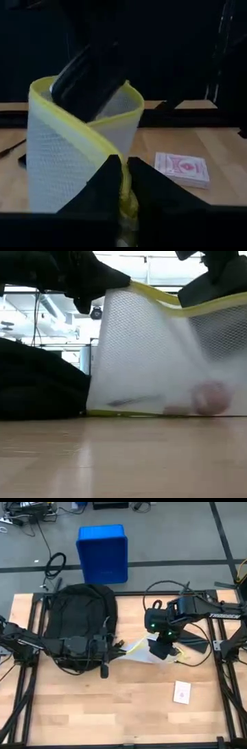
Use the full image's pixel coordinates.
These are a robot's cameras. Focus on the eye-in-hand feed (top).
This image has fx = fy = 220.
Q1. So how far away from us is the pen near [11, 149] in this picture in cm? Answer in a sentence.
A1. I'd say 48.6 cm.

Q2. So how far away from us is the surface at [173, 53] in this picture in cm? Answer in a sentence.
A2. It's 102.4 cm away.

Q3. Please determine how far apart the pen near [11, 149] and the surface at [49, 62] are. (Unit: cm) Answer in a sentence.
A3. That's roughly 79.0 cm.

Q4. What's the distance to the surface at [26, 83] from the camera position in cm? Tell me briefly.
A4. Estimated at 121.3 cm.

